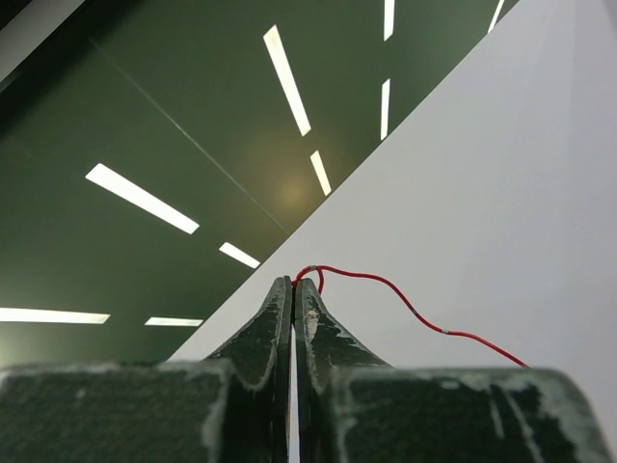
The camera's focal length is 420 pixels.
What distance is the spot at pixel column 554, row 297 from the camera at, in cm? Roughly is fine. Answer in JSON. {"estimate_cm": 72}
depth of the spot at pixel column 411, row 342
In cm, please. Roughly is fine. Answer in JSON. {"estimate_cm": 74}
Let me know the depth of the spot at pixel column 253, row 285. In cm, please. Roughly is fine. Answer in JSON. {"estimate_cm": 80}
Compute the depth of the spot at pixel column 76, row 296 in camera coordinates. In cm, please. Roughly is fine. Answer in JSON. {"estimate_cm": 155}
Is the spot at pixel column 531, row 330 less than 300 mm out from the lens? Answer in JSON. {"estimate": false}
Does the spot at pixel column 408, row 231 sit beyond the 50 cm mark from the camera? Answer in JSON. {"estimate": true}
